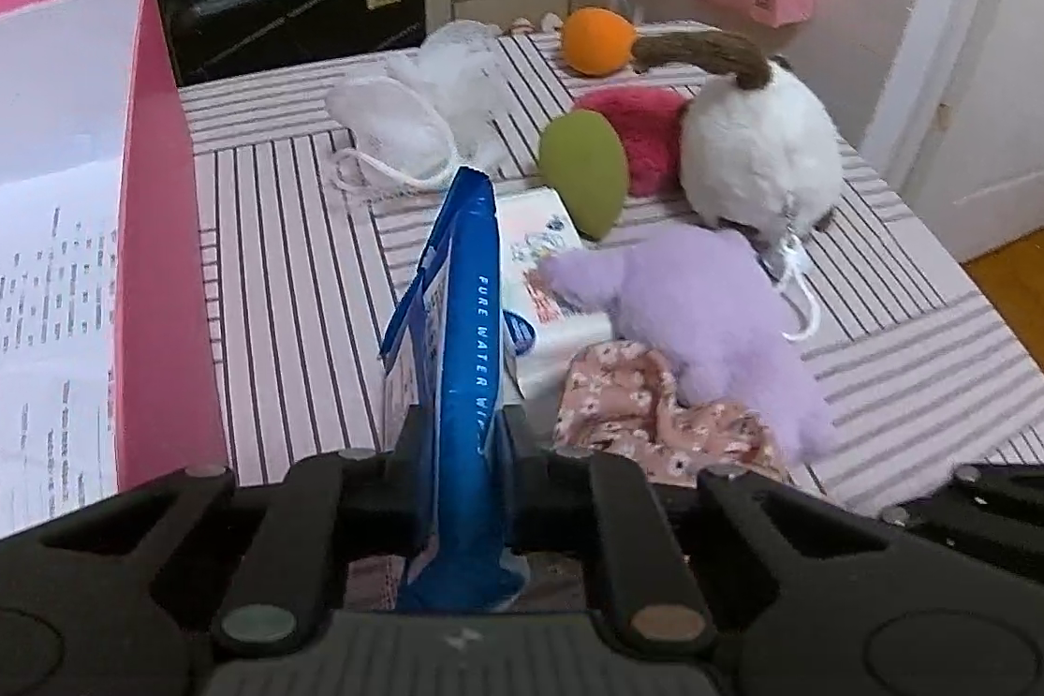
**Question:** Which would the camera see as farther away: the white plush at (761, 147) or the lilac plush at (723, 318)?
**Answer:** The white plush is further.

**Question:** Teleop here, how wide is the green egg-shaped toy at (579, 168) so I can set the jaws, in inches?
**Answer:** My estimate is 2.0 inches.

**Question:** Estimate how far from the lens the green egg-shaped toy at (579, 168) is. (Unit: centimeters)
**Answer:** 29.8 centimeters from the camera.

